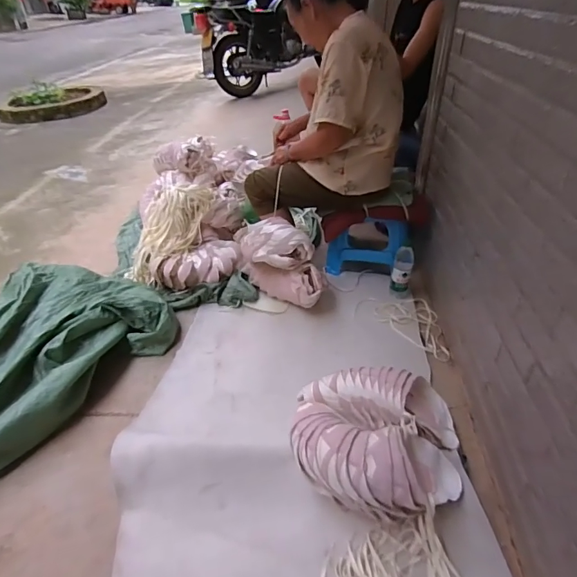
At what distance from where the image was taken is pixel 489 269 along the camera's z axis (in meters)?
0.991

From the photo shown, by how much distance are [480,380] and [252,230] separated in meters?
0.843

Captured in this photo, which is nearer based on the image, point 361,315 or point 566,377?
point 566,377

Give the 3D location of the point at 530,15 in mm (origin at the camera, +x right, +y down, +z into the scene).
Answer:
(486, -548, 828)

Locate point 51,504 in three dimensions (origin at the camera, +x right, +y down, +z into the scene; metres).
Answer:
(-0.564, 0.513, 0.981)

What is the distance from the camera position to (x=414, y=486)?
2.608 ft

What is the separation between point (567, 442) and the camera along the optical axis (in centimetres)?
66.2

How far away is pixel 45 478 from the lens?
1.028 meters

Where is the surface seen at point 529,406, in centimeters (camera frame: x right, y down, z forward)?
(46.0, 22.6, 79.0)

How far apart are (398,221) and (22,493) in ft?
4.468

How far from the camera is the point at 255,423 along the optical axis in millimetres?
1087

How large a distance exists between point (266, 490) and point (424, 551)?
354 mm

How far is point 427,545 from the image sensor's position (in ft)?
2.709

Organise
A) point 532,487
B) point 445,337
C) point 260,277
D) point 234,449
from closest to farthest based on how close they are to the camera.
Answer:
1. point 532,487
2. point 234,449
3. point 445,337
4. point 260,277

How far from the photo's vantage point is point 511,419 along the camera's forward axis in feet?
2.866

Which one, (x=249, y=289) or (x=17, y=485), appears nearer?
(x=17, y=485)

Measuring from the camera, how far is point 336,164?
1.347 metres

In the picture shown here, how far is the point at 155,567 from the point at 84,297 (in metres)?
0.865

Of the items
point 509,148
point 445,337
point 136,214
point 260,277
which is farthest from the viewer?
point 136,214

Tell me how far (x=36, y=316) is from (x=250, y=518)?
0.868 meters

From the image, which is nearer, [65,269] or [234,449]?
[234,449]

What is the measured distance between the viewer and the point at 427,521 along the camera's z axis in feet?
2.727

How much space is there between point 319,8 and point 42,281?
1.221 metres
